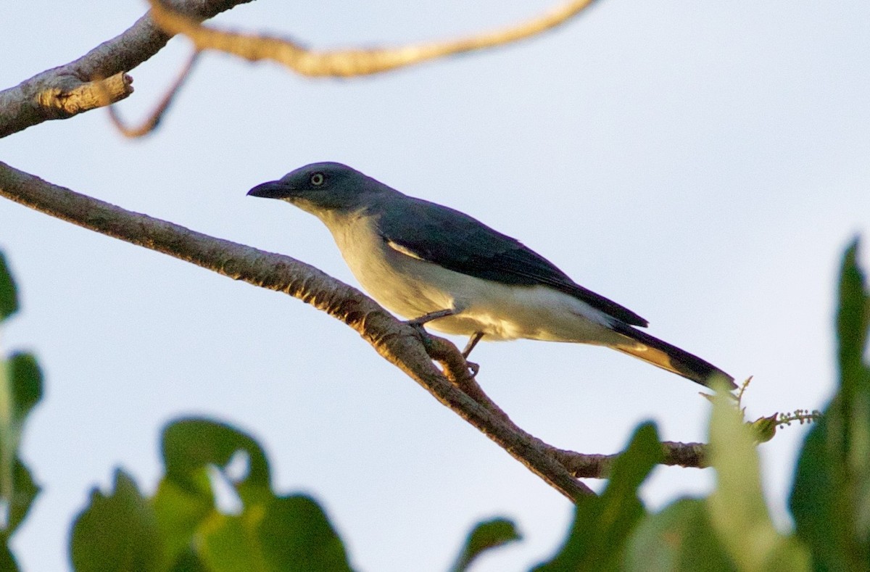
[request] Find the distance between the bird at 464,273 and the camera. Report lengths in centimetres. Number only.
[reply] 76.9
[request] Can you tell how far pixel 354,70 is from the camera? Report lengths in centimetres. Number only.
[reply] 34.6
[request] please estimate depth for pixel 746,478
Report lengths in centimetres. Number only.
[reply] 32.7
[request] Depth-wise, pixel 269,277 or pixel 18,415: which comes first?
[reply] pixel 18,415
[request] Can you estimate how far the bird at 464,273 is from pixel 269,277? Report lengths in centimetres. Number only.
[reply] 23.9
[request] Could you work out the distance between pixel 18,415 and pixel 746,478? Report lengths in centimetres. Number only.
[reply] 15.0
